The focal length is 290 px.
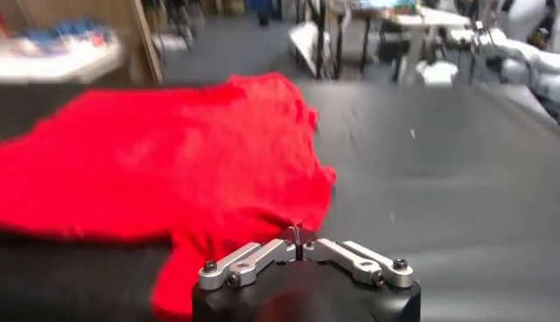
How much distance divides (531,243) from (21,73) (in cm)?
119.9

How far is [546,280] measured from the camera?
0.271m

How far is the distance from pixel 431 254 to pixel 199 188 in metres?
0.274

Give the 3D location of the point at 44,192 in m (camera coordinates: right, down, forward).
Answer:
(-0.295, 0.034, 0.354)

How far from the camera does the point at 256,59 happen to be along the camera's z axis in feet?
12.031

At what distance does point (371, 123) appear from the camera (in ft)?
1.744

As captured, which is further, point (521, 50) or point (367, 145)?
point (521, 50)

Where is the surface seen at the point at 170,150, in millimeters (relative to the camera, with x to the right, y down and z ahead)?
(-167, -22, 432)

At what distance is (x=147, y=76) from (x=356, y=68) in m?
2.503

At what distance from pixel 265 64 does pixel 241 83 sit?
3031mm

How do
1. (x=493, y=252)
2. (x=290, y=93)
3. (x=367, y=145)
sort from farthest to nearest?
(x=290, y=93), (x=367, y=145), (x=493, y=252)

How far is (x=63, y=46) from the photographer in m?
0.941

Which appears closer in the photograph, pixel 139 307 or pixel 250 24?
pixel 139 307

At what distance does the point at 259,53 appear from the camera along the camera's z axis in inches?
153.13

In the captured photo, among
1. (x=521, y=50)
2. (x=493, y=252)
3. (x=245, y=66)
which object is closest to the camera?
(x=493, y=252)

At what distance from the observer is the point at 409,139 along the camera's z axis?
19.05 inches

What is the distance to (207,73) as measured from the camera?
3.269m

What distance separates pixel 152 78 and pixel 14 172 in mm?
1019

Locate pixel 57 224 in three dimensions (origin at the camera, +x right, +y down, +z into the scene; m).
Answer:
(-0.248, 0.065, 0.315)

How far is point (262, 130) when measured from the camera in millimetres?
487

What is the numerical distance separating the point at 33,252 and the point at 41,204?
6.3 centimetres

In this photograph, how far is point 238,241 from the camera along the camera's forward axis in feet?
0.934

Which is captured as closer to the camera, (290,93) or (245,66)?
(290,93)
